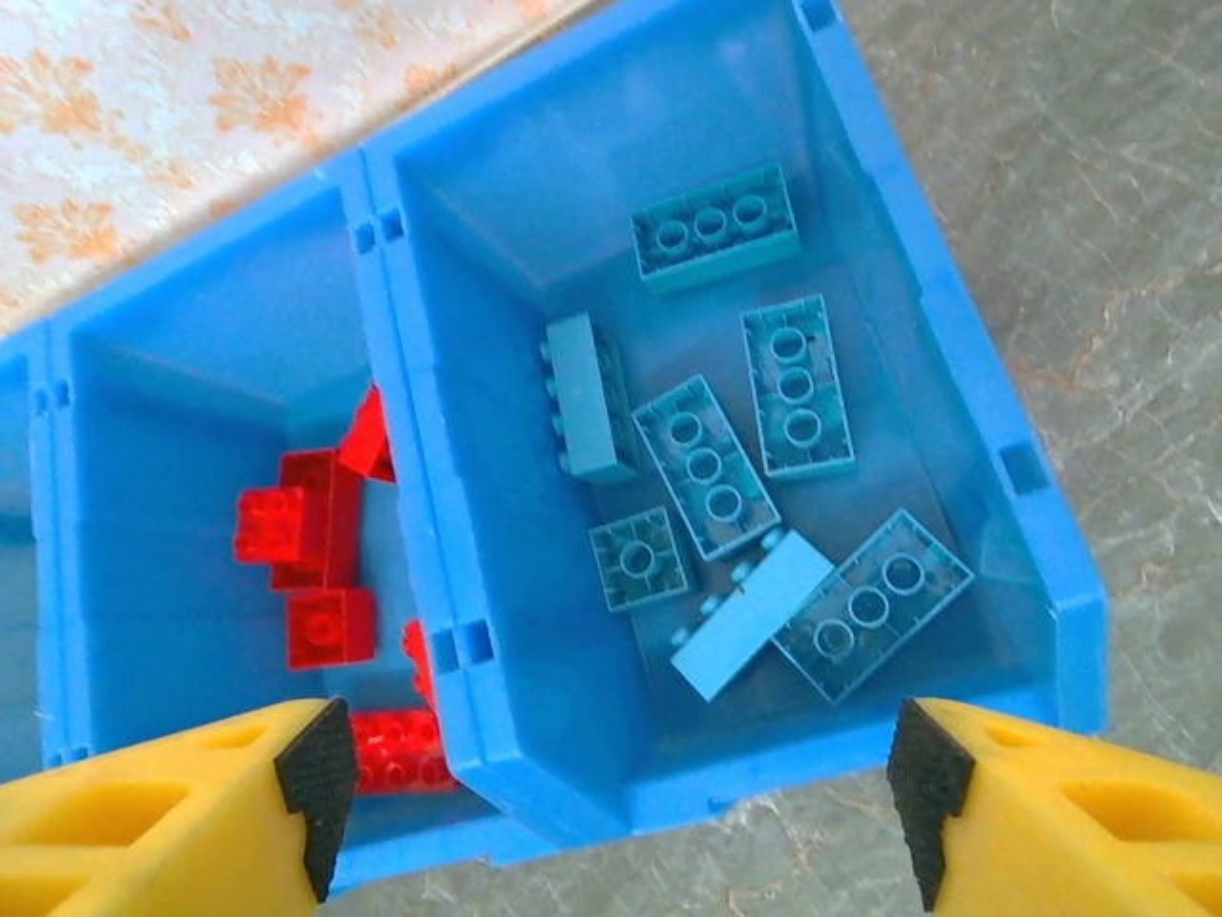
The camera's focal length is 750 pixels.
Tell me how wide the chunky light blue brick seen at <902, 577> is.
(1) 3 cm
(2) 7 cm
1
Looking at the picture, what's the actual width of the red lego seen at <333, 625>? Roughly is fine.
4 cm
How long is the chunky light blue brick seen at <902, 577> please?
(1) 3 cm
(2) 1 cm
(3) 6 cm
3
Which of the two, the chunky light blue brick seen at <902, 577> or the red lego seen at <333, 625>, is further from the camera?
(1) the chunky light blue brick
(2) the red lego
2
